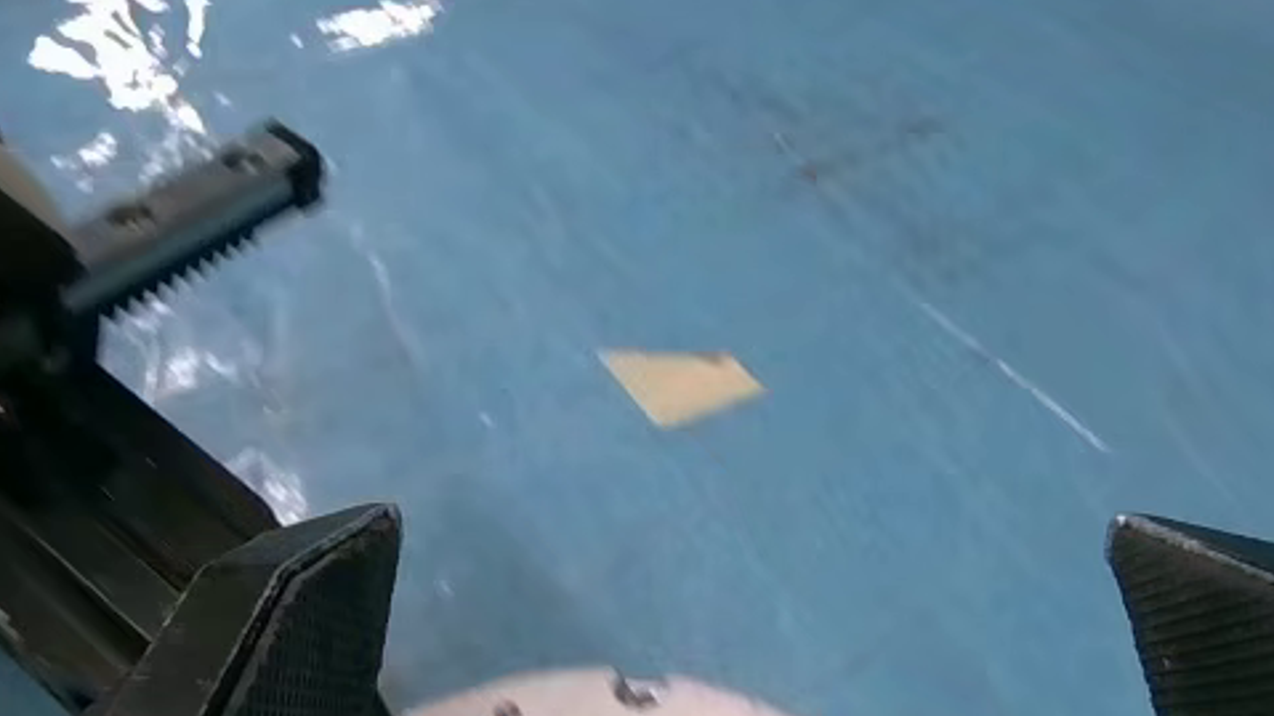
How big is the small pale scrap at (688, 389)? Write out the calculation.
Physical span ~ 2.9 cm
Edges: (626, 389), (764, 389)
Span in the image = 764 - 626 = 138 px
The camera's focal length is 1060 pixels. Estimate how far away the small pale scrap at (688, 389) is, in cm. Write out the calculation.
Distance from the camera = focal length * physical span / span in the image = 1060 * 2.9 / 138 = 22.3 cm
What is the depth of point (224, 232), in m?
0.150
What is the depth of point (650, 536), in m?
0.202
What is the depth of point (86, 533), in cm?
12.4
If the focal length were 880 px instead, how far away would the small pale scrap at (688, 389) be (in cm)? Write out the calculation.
Distance from the camera = focal length * physical span / span in the image = 880 * 2.9 / 138 = 18.5 cm
